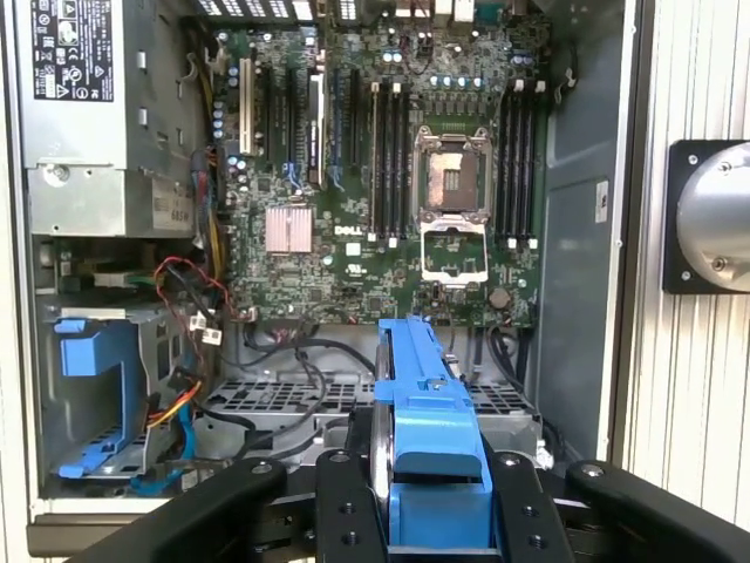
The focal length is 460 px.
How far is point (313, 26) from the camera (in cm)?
43.4
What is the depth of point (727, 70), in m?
0.468
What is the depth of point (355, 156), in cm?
43.9
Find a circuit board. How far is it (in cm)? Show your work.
Position in the image: (379, 167)
Endpoints: (221, 162), (542, 172)
Span in pixels = √((542 - 221)² + (172 - 162)²) = 321 px
Physical span ≈ 31.3 cm
Depth = focal length · physical span / span in pixels = 460 · 31.3 / 321 = 44.9 cm
